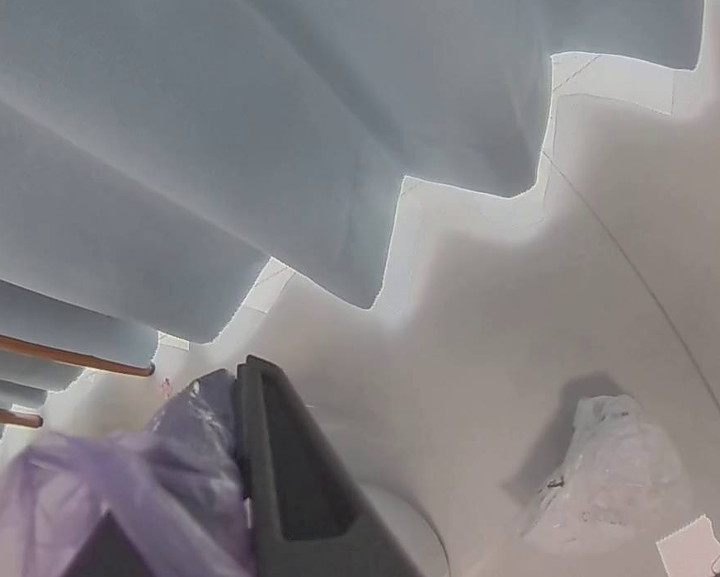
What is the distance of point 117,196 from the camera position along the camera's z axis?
328 millimetres

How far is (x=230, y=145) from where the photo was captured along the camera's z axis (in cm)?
22.4

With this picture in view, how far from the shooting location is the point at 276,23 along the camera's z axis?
0.222 meters

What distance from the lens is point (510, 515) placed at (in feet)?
1.151

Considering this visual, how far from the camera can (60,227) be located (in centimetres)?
30.0

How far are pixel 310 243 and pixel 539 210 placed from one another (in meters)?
0.226

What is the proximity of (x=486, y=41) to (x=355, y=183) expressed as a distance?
155mm

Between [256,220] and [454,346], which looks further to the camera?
[454,346]

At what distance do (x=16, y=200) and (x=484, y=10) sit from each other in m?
0.355

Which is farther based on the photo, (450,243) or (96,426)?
(96,426)

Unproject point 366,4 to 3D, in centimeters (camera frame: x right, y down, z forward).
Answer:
(1.0, -14.3, 19.1)

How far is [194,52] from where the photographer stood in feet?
0.616

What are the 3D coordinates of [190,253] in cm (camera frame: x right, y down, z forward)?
(-17.3, -3.1, 42.0)

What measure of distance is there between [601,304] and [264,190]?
291mm

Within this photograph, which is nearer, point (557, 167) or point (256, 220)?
point (256, 220)

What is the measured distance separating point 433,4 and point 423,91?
0.081m

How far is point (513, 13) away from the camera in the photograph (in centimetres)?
23.1

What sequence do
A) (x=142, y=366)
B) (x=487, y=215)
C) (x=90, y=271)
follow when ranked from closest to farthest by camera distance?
(x=90, y=271), (x=487, y=215), (x=142, y=366)

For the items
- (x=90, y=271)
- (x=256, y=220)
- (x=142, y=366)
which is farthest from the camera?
(x=142, y=366)

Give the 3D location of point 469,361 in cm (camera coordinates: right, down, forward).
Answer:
(9.8, 6.7, 39.9)

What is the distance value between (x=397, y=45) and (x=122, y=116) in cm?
15.8

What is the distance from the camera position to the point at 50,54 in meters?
0.128

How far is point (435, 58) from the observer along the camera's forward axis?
223 millimetres
